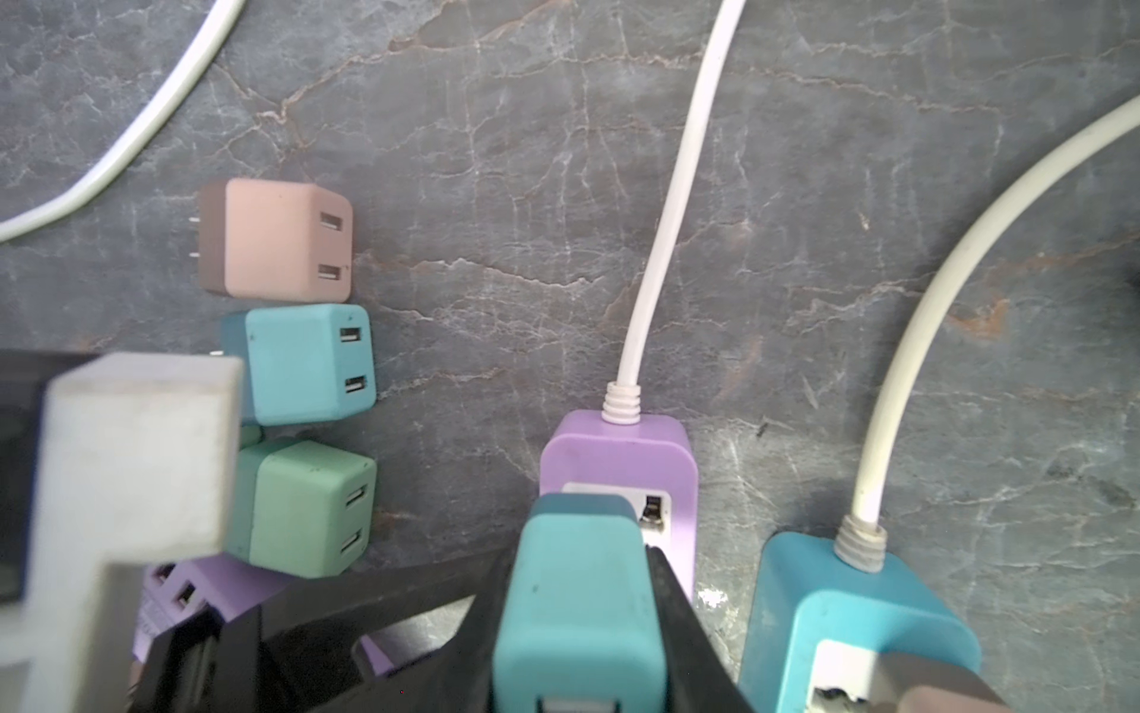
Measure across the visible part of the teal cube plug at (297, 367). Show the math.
Physical span: about 4.0 cm
Edge pixels: (293, 307), (302, 422)
Span in the image = sqrt((302 - 293)^2 + (422 - 307)^2) = 115 px
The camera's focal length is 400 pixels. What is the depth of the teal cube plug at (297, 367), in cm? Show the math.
Distance = focal length * physical span / span in the image = 400 * 4.0 / 115 = 13.9 cm
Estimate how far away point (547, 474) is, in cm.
12.6
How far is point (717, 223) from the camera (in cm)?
14.3
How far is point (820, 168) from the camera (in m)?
0.137
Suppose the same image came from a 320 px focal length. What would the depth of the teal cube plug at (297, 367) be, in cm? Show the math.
Distance = focal length * physical span / span in the image = 320 * 4.0 / 115 = 11.1 cm
